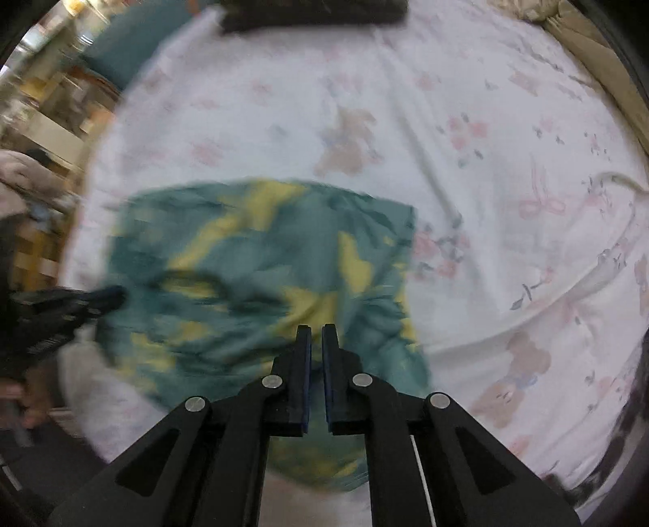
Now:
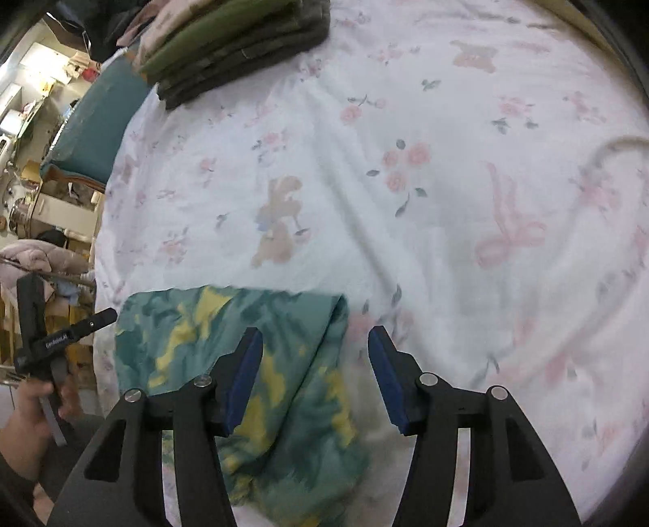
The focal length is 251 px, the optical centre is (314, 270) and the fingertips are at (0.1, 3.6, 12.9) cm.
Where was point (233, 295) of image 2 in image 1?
[306, 186]
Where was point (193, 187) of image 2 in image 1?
[240, 102]
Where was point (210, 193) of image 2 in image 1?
[263, 108]
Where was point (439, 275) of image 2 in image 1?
[488, 216]
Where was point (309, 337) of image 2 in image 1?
[395, 230]
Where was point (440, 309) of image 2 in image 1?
[489, 241]
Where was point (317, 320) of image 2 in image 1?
[400, 219]
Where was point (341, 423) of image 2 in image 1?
[408, 329]
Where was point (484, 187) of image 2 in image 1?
[526, 166]
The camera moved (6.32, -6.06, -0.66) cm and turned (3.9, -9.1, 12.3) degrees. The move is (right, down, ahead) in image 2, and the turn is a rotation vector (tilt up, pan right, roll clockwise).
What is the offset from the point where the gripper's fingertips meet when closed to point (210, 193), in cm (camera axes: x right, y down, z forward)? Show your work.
Match in image 1: (263, 108)
Lens distortion: large, but it mostly cancels out here
With the camera's turn undone = (263, 108) rotated by (-3.9, 9.1, -12.3) degrees = (275, 145)
Disparity in x = 275 - 210 = 65 px
Pixels from centre = 275 - 314 = -39 px
Depth = (focal length * move right - pixels from centre * move ahead) / disparity = (251 * 6.32 - (-39) * (-0.66)) / 65 = (1586.32 - 25.74) / 65 = 1560.58 / 65 = 24.0 cm
Right of the camera ≈ -11.0 cm
Down from the camera ≈ -8.2 cm
Offset = (right, down, depth) - fingertips = (-11.0, -8.2, 24.0) - (0.1, 3.6, 12.9) = (-11.1, -11.8, 11.1) cm
Would closing now pinch that exact spot? no
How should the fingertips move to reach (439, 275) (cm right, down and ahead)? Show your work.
Match in image 1: (488, 216)
Lens distortion: too large to triangulate
Estimated depth ≈ 13.1 cm
Right of the camera ≈ 7.1 cm
Down from the camera ≈ 0.3 cm
Offset = (right, down, depth) - fingertips = (7.1, 0.3, 13.1) - (0.1, 3.6, 12.9) = (7.0, -3.3, 0.2) cm
Would closing now pinch that exact spot? no
